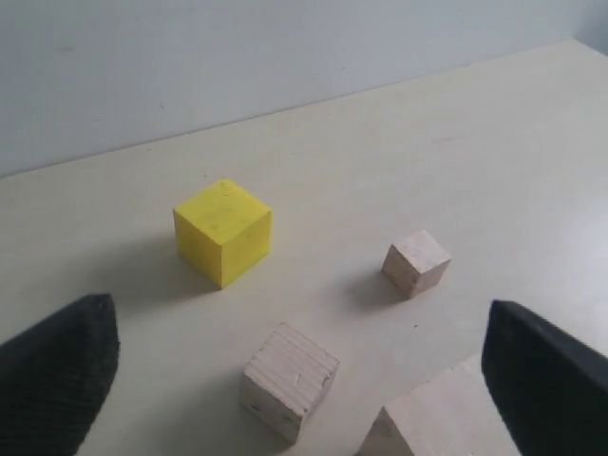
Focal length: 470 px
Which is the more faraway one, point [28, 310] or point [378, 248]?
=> point [378, 248]
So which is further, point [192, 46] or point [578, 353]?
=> point [192, 46]
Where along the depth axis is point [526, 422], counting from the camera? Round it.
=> 10 centimeters
